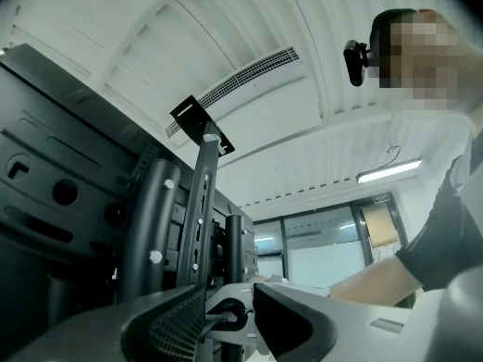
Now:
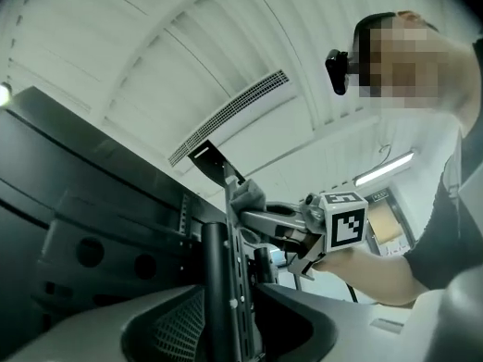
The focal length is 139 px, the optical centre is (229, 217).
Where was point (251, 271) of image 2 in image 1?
[217, 240]
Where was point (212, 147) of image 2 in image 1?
[196, 105]
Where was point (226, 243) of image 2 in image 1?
[167, 182]
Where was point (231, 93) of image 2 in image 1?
[237, 65]
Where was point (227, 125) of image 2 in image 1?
[229, 98]
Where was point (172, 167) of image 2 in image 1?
[168, 138]
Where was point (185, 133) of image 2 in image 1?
hidden
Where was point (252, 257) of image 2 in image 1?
[222, 226]
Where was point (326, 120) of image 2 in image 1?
[336, 109]
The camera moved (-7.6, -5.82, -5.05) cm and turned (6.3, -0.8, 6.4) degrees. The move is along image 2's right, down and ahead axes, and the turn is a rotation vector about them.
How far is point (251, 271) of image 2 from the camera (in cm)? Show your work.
In image 1: (217, 240)
Lens distortion: small
Corrected for the turn = (217, 240) rotated by (-6.3, 0.8, -6.4) degrees = (222, 257)
Shift in x = 222 - 251 = -29 px
Pixels from centre = 222 - 229 = -7 px
Depth = (focal length · move right - pixels from centre · move ahead) / shift = (139 · (-7.6) - (-7) · (-5.05)) / (-29) = (-1056.4 - 35.35) / (-29) = -1091.75 / (-29) = 37.6 cm
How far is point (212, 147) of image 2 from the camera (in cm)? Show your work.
In image 1: (196, 105)
Lens distortion: too large to triangulate
Depth by eye ≈ 45.5 cm
